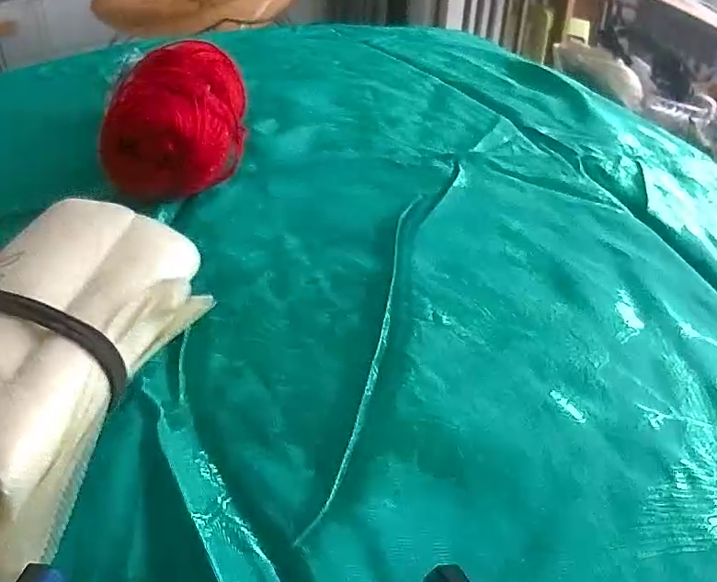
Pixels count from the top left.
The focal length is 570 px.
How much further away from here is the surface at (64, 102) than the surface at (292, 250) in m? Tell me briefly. Estimated 0.142 meters.
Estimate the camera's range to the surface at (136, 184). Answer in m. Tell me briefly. Around 0.208 meters.
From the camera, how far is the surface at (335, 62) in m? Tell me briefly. Looks like 0.424 meters.
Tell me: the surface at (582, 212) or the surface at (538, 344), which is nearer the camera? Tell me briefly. Pretty sure it's the surface at (538, 344).
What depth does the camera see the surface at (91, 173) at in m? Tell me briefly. About 0.250 meters from the camera.
